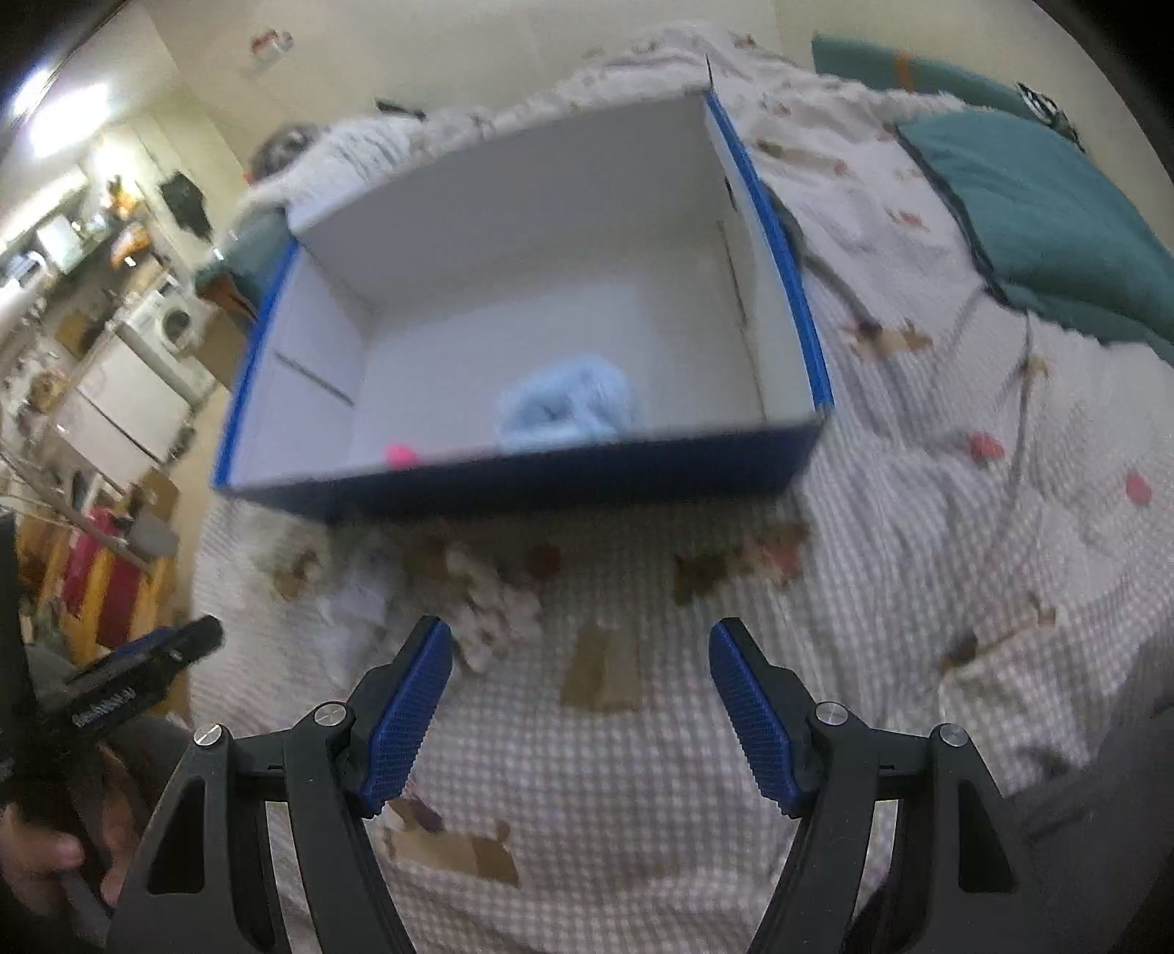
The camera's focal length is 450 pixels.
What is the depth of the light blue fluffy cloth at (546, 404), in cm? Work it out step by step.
Real size: about 7.4 cm
Endpoints: (499, 411), (632, 394)
Apparent size = sqrt((632 - 499)^2 + (411 - 394)^2) = 134 px
Distance = focal length * real size / apparent size = 450 * 7.4 / 134 = 24.9 cm
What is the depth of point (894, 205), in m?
0.313
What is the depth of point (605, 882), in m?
0.146
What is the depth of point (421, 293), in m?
0.360
